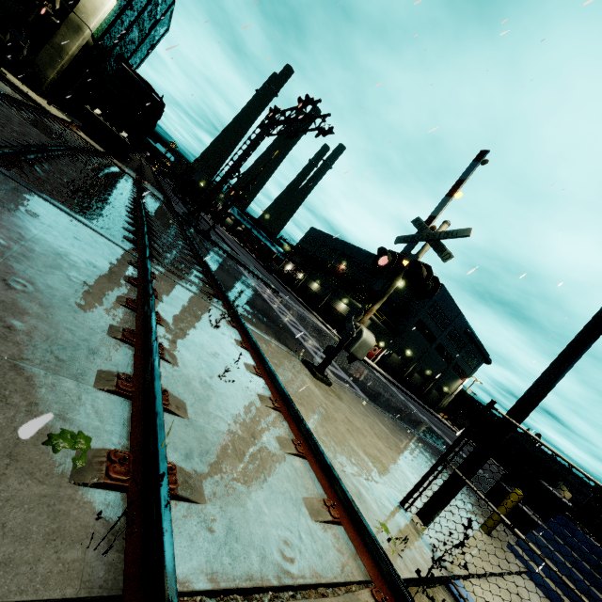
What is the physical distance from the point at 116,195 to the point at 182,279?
546 cm

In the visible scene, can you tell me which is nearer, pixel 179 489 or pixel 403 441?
pixel 179 489

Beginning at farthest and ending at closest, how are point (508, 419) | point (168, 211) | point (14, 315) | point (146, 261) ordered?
point (168, 211) > point (146, 261) > point (508, 419) > point (14, 315)

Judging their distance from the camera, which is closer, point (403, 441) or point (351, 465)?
point (351, 465)

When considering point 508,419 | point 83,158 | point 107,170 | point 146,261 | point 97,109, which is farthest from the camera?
point 97,109

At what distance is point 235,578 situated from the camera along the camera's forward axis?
171 cm

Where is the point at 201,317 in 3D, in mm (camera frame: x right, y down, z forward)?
(-1697, 282, 5148)

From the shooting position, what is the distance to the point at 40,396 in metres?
1.78

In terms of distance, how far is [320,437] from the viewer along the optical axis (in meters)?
4.41

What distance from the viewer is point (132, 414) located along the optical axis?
2111 mm

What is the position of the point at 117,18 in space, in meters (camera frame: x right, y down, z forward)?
(-10.62, -16.32, 17.38)

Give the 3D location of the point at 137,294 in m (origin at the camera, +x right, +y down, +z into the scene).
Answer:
(-2.13, -0.08, 3.93)

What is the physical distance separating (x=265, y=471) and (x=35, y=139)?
10.5 meters

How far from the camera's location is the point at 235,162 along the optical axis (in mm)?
20531

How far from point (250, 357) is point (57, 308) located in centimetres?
304

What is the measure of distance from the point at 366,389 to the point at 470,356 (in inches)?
1922

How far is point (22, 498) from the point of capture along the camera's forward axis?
4.32 ft

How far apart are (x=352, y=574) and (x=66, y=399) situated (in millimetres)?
2527

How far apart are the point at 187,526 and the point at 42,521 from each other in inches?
29.2

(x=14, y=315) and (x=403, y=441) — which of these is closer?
(x=14, y=315)

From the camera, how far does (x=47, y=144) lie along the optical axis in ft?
28.8

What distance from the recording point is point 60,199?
548 cm

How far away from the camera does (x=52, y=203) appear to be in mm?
4543
